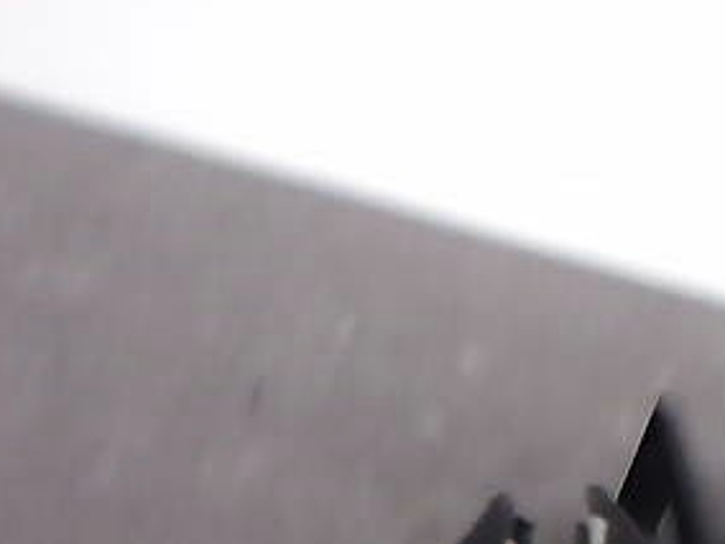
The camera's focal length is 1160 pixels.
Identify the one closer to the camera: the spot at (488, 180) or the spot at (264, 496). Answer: The spot at (264, 496).
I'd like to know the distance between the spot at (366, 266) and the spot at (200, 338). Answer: 153 millimetres.
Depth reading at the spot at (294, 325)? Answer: 550 millimetres.
